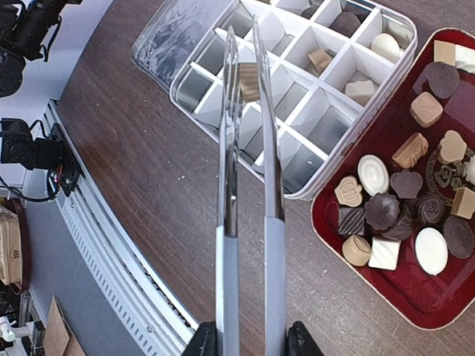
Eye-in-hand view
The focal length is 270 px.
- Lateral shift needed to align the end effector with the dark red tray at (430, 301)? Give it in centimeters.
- Right: 15.9 cm
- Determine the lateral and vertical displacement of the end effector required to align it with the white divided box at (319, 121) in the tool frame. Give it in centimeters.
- Right: 6.5 cm; up: 4.6 cm
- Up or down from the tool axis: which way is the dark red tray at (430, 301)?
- Down
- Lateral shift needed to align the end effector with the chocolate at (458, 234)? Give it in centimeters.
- Right: 16.5 cm
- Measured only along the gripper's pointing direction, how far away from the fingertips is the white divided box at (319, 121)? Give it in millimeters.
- 186 mm
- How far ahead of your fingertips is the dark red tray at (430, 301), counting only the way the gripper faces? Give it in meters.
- 0.070 m
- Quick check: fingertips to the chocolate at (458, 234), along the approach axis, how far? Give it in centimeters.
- 7.8 cm
